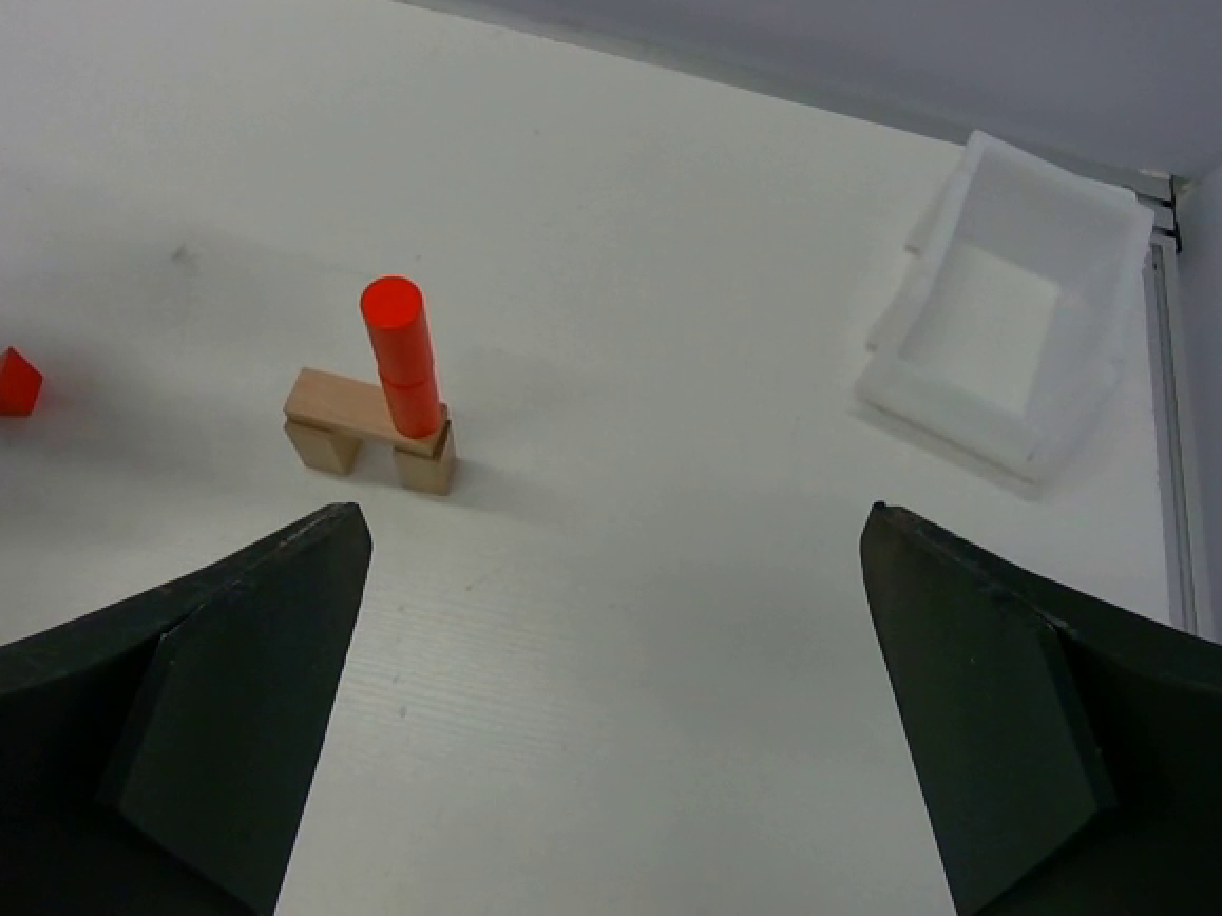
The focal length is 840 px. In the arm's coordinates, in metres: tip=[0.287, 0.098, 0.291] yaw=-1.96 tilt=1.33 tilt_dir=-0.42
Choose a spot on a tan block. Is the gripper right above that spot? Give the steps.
Tan block: pixel (323, 450)
Going straight down, the gripper lands at: (550, 716)
Error right in the image ≈ -0.122 m
Error up in the image ≈ 0.125 m
Image right, in the arm's axes = (cos(yaw), sin(yaw)) = (cos(-1.96), sin(-1.96)) = (-0.379, -0.925)
Image up, in the arm's axes = (-sin(yaw), cos(yaw)) = (0.925, -0.379)
Move = error right · image right + error up · image up = -0.122 · (-0.379, -0.925) + 0.125 · (0.925, -0.379) = (0.162, 0.065) m
New position = tip + move = (0.287, 0.098) + (0.162, 0.065) = (0.449, 0.163) m
Length of the move = √(0.162² + 0.065²) = 0.175 m
Lined up (within 0.02 m)? 0.175 ≥ 0.02, so no
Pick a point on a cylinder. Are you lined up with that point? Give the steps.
Cylinder: pixel (393, 302)
Going straight down, the gripper lands at: (550, 716)
Error right in the image ≈ -0.070 m
Error up in the image ≈ 0.131 m
Image right, in the arm's axes = (cos(yaw), sin(yaw)) = (cos(-1.96), sin(-1.96)) = (-0.379, -0.925)
Image up, in the arm's axes = (-sin(yaw), cos(yaw)) = (0.925, -0.379)
Move = error right · image right + error up · image up = -0.070 · (-0.379, -0.925) + 0.131 · (0.925, -0.379) = (0.148, 0.015) m
New position = tip + move = (0.287, 0.098) + (0.148, 0.015) = (0.435, 0.113) m
Length of the move = √(0.148² + 0.015²) = 0.149 m
Lined up (within 0.02 m)? 0.149 ≥ 0.02, so no
